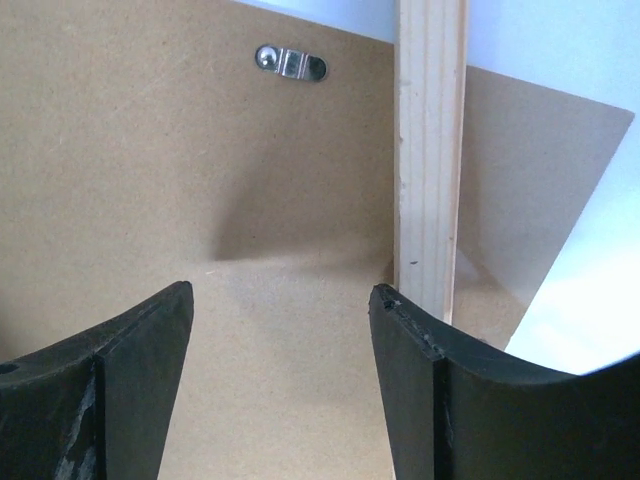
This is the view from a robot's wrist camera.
Can you tell how far the surface at <157, 89> is from the camera?
(1) 143 mm
(2) 48 mm
(3) 28 mm
(4) 83 mm
1
What depth does the camera see the surface at <467, 225> at?
(1) 150 mm
(2) 286 mm
1
How far into the scene is the surface at <88, 137>, counting from the camera?
(1) 93 mm
(2) 151 mm
2
Work out how far the surface at <582, 131> is from the camera's viewpoint.
(1) 78 mm
(2) 136 mm
2
